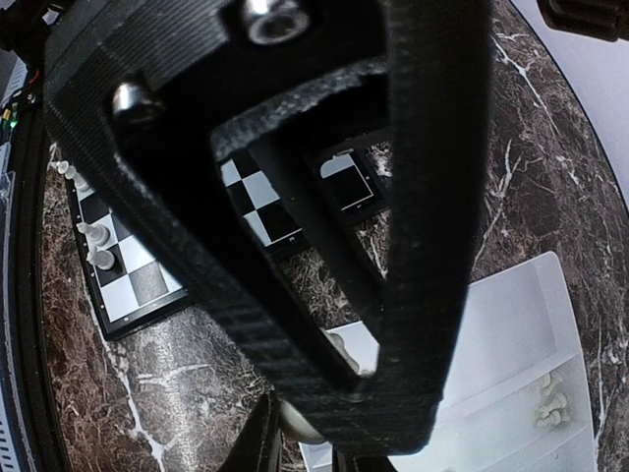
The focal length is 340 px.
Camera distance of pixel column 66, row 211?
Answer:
about 298 mm
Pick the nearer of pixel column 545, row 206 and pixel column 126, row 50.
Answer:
pixel column 126, row 50
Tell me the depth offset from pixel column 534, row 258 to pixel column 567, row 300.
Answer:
about -46 mm
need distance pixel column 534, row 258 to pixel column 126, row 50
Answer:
about 360 mm
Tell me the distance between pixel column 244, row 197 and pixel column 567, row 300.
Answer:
about 309 mm
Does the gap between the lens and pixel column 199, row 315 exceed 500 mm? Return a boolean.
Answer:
false
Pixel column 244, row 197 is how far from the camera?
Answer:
about 284 mm
